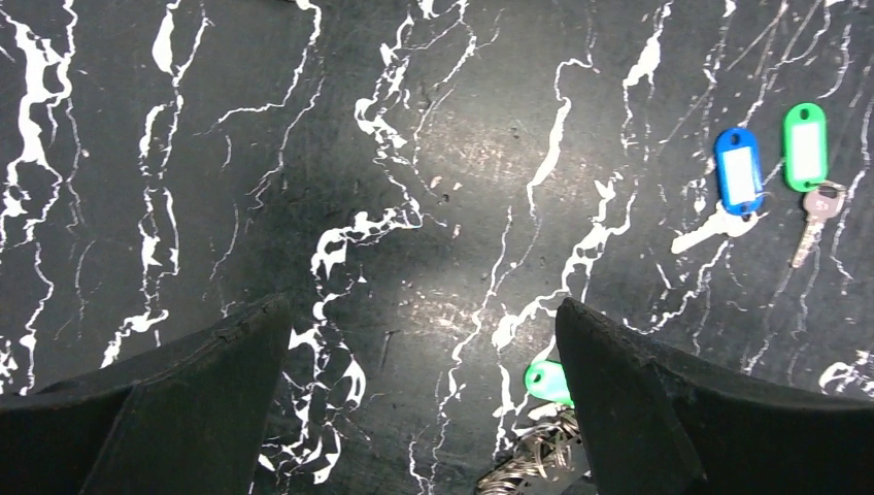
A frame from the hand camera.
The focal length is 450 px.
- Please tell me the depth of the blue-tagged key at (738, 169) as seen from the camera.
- 24.4 centimeters
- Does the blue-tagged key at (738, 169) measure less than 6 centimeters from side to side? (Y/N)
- Y
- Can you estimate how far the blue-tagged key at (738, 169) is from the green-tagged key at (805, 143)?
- 4.1 centimeters
